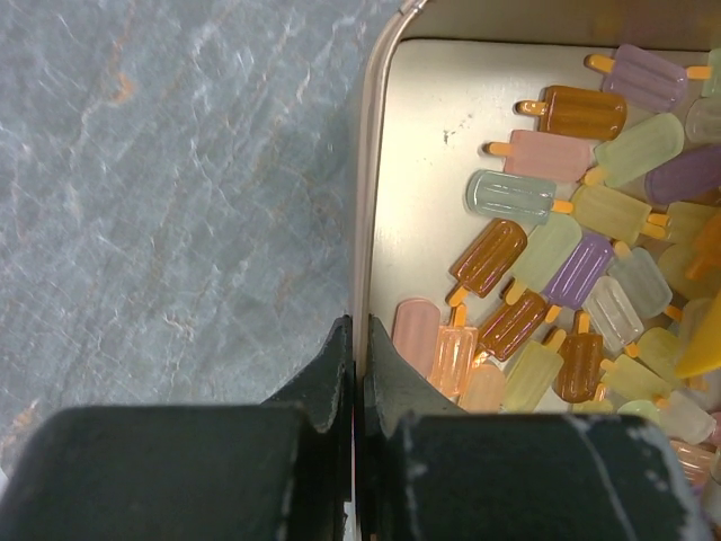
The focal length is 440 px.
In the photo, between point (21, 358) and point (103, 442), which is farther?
point (21, 358)

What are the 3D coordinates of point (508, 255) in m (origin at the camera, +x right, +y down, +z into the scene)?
(0.055, -0.007, 0.173)

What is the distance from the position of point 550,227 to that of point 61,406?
328 mm

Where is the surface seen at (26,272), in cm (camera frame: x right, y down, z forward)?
(-22.5, 0.0, 28.9)

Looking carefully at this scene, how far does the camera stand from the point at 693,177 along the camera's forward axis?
0.529 feet

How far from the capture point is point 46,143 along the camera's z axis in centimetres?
26.9

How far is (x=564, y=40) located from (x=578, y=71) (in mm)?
13

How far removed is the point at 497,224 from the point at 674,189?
2.59 inches

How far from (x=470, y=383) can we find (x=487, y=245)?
5.7cm

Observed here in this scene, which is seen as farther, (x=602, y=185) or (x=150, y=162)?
(x=150, y=162)

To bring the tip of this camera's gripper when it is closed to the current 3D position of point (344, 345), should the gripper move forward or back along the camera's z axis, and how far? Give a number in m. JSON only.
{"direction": "back", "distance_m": 0.033}

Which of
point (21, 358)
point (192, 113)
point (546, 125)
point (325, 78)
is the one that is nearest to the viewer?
point (546, 125)

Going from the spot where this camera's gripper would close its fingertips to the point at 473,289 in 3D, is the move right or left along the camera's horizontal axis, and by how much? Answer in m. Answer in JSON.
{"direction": "right", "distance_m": 0.044}

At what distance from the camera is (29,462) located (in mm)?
32

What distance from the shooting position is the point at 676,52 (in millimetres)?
153

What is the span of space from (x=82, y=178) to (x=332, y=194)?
0.160m

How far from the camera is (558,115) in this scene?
15.9 cm

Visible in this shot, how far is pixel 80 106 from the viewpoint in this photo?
0.259 m

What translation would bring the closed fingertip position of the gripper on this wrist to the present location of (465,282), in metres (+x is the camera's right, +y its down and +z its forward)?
(0.041, -0.014, 0.026)

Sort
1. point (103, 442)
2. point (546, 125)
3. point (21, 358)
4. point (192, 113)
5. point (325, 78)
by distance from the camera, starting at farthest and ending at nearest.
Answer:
point (21, 358), point (192, 113), point (325, 78), point (546, 125), point (103, 442)

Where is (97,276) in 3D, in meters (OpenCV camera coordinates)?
(-0.170, 0.003, 0.276)

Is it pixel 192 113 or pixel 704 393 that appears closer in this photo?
pixel 704 393

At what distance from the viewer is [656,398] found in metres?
0.176

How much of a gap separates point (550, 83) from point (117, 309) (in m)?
0.268

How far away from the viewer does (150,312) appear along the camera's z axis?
0.270 meters

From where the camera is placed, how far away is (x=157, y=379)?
277mm

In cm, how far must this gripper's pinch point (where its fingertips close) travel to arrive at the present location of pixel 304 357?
11.0
